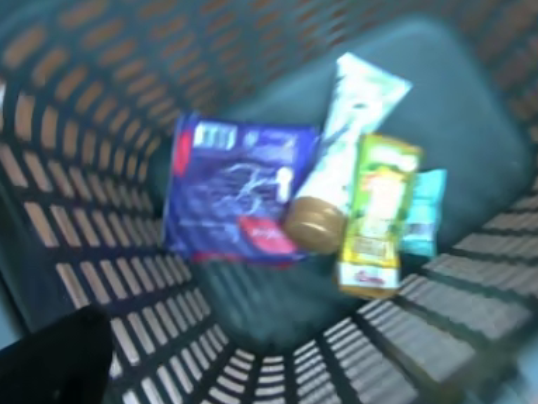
moving the gripper 160 millimetres forward: do the fingertips end up short of the teal packet?

yes

Which is it in the photo: is the teal packet to the left or to the right of the purple pack?

right

Would the fingertips overshoot the level of the purple pack were the gripper moved 100 millimetres forward along its axis?

no

